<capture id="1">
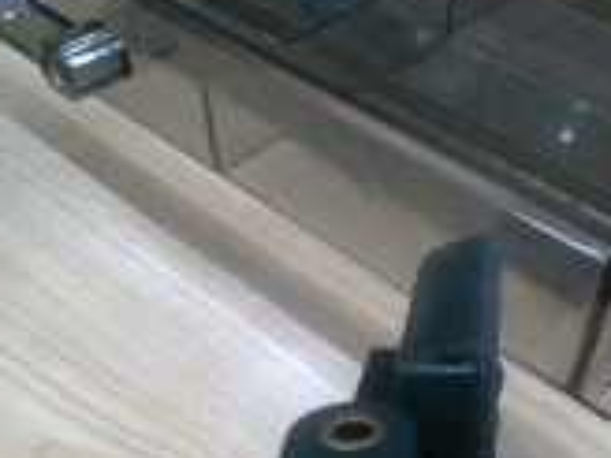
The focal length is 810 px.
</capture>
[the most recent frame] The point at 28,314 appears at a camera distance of 22.2 centimeters.
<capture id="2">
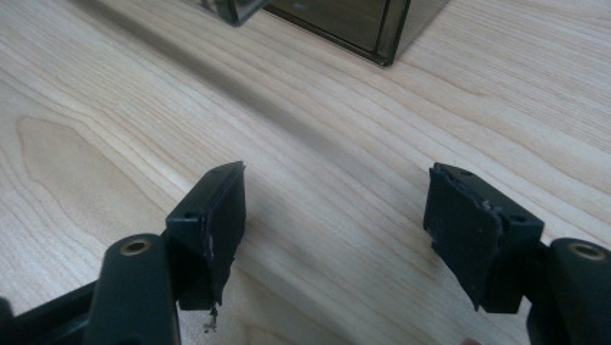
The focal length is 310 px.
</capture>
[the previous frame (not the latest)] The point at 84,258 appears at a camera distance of 23.6 centimeters.
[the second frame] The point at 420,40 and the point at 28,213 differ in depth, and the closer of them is the point at 28,213.
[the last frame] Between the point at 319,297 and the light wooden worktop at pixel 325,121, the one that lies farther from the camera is the light wooden worktop at pixel 325,121.
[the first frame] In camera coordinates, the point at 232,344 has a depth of 21.1 centimeters.
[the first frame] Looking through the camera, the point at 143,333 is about 21.5 centimeters away.
